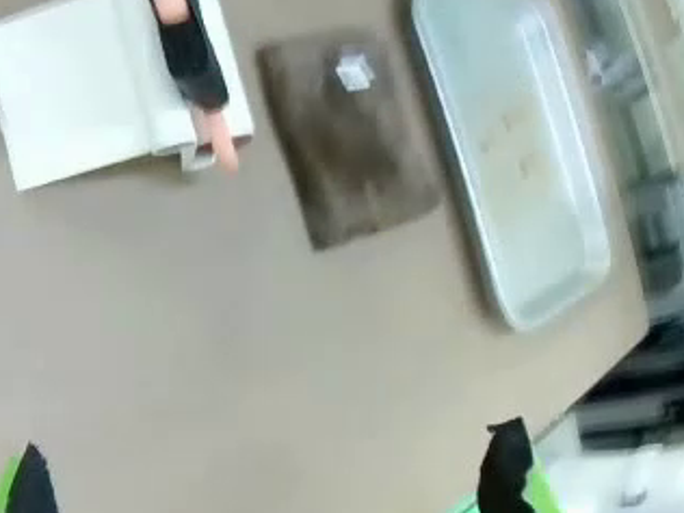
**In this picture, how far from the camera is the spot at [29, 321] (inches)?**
16.6 inches

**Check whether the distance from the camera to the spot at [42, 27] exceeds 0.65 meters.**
No

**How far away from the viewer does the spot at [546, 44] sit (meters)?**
0.945 meters

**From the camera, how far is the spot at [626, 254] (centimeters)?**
106.9 centimeters

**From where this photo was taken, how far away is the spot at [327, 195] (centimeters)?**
60.7 centimeters

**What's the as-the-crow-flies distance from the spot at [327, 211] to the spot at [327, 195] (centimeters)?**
1.2 centimeters

